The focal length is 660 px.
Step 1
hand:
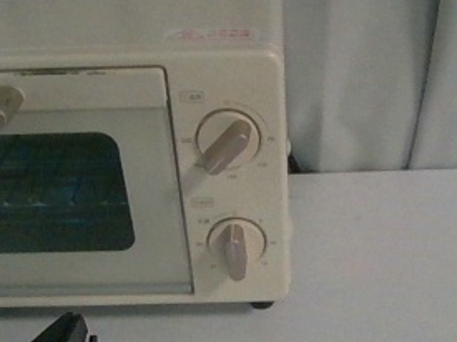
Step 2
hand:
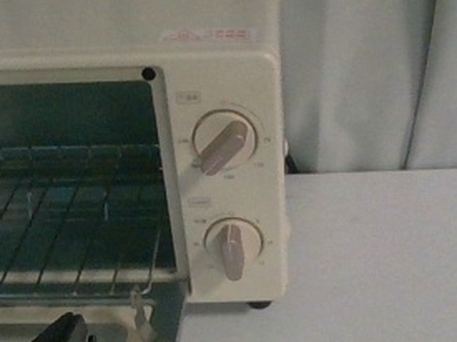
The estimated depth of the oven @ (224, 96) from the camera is 36.5 centimeters.
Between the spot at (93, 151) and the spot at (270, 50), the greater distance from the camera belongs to the spot at (93, 151).
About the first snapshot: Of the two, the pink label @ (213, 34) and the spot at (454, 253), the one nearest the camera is the pink label @ (213, 34).
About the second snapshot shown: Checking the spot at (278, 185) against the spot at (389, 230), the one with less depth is the spot at (278, 185).
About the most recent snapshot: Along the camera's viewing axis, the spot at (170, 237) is 44.4 centimeters out.
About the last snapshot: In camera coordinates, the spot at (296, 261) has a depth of 52.2 centimeters.
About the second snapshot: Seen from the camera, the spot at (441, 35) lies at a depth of 53.9 centimeters.
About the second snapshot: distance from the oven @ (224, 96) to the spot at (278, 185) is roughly 6.3 centimeters
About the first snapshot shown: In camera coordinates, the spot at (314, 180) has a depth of 62.0 centimeters.
